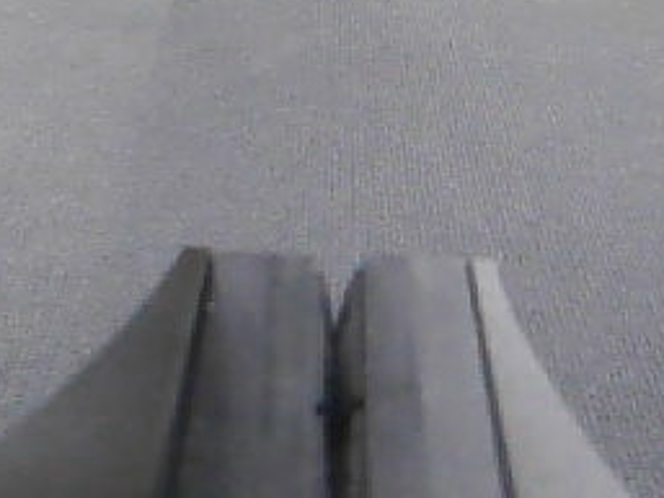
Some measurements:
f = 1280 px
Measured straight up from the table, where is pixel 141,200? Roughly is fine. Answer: Its height is 0in.
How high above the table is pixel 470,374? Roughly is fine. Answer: It's 6in up.
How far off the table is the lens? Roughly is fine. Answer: It's 8in up.
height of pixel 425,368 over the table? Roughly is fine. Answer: Its height is 6in.
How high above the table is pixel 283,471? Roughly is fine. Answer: Its height is 6in.
